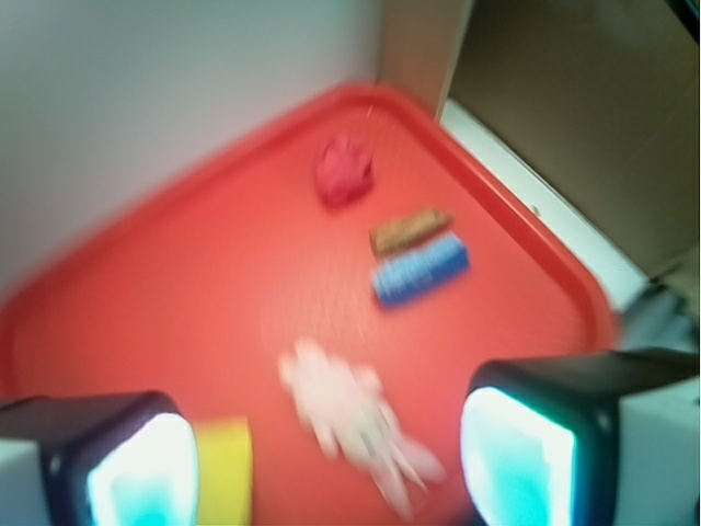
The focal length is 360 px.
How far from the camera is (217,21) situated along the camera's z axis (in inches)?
8.95

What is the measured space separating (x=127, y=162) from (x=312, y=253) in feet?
0.510

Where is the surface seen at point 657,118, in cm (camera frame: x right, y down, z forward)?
(19.6, -9.0, 19.6)

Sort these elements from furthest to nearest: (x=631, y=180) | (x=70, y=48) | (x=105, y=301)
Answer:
(x=105, y=301) → (x=631, y=180) → (x=70, y=48)

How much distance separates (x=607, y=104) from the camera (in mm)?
219

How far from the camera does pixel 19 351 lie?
265mm

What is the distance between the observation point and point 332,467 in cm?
22.3

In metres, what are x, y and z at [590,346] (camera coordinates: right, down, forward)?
(0.175, 0.053, 0.234)

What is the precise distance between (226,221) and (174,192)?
0.048 metres

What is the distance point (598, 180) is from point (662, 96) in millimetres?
75

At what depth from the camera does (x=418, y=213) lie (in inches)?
10.72

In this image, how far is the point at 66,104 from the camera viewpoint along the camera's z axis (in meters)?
0.213

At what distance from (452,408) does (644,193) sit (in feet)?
0.642

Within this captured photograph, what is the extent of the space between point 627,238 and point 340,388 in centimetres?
24.1

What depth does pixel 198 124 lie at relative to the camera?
0.902 ft

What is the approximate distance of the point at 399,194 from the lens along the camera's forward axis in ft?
0.960

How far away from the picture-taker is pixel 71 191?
0.835ft

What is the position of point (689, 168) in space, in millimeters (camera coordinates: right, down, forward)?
(216, -61, 194)

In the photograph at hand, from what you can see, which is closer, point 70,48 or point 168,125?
point 70,48

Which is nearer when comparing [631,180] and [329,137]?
[631,180]

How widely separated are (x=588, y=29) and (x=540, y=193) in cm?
12.4

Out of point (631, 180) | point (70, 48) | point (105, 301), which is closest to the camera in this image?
point (70, 48)
